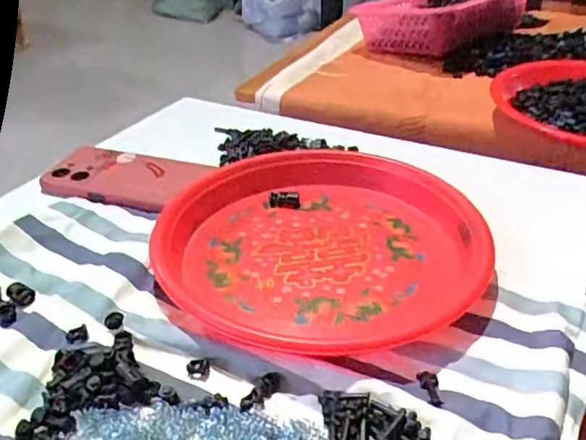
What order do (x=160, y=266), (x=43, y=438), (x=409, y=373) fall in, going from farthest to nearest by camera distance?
(x=160, y=266), (x=409, y=373), (x=43, y=438)

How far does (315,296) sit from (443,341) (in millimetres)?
95

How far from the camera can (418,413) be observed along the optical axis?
1.072 feet

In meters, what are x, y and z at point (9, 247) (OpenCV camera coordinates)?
(-0.233, 0.022, 0.466)

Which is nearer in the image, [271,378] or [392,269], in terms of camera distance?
[271,378]

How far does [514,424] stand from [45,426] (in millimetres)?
264

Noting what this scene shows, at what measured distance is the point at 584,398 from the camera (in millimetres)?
345

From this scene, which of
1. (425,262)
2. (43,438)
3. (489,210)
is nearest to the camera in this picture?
(43,438)

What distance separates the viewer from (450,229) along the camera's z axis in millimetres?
467

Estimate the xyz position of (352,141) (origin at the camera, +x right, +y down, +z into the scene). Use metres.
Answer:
(0.072, -0.095, 0.690)

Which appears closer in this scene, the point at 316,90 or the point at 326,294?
the point at 326,294

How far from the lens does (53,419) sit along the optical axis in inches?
12.78

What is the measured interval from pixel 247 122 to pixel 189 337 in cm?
39.0

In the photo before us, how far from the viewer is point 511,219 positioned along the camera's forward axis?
0.670m

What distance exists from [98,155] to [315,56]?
19.19 inches

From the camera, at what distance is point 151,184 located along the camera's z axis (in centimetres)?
54.6

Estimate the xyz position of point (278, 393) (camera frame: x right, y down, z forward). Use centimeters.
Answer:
(-0.9, 10.5, 34.6)

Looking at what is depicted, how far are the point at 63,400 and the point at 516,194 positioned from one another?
0.509m

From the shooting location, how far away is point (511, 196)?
64.2 centimetres

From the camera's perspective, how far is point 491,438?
31.2cm

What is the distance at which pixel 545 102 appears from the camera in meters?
0.752

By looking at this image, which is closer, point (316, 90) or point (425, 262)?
point (425, 262)

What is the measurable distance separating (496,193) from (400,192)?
175 mm
